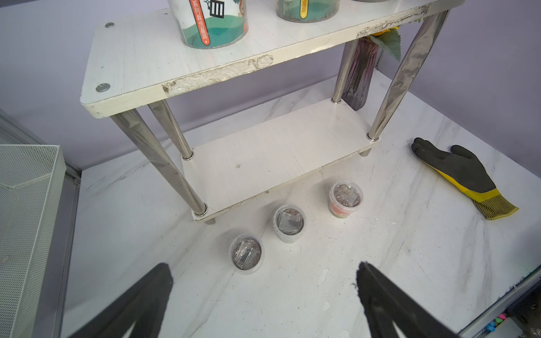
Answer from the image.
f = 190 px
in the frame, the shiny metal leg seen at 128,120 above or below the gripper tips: above
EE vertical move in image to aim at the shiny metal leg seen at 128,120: up
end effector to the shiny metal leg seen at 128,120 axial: 0.14 m
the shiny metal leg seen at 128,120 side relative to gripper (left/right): left
